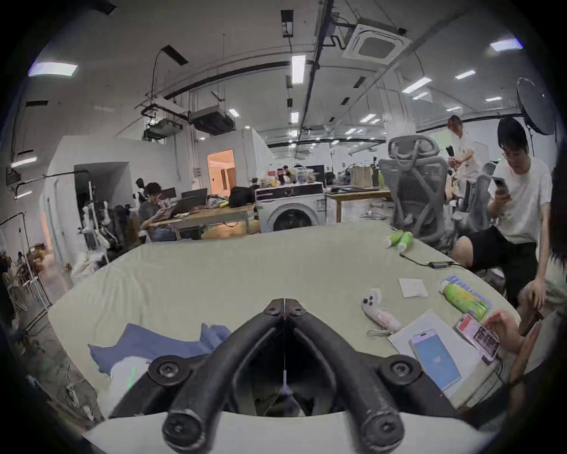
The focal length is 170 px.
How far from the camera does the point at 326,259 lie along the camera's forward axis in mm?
660

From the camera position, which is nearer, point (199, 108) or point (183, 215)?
point (183, 215)

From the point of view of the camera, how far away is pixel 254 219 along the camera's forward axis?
1603 mm

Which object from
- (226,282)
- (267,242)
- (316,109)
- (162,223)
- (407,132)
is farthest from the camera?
(316,109)

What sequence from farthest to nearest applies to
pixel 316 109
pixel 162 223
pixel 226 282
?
pixel 316 109 → pixel 162 223 → pixel 226 282

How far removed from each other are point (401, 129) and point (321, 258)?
22.528ft

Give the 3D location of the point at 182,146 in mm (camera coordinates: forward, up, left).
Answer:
(5065, 3015, 3767)

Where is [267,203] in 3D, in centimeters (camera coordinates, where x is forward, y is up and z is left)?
(141.5, 20.0, 13.8)

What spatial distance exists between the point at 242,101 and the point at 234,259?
27.287ft

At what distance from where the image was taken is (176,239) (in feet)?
5.054

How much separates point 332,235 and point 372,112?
786.7cm

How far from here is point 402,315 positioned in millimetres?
310

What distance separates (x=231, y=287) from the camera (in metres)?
0.548

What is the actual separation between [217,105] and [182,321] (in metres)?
5.767

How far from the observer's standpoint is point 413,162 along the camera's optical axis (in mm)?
725

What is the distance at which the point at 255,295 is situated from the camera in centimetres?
49.3

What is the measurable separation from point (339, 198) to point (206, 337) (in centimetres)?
134.2

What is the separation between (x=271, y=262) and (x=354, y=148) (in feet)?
27.293

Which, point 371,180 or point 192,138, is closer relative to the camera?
point 371,180

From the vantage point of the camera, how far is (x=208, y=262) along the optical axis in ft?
2.517

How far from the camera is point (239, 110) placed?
657.0cm

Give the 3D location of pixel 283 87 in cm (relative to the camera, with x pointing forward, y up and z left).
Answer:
(577.5, 619.3, -2.6)

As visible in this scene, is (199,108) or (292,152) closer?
(199,108)
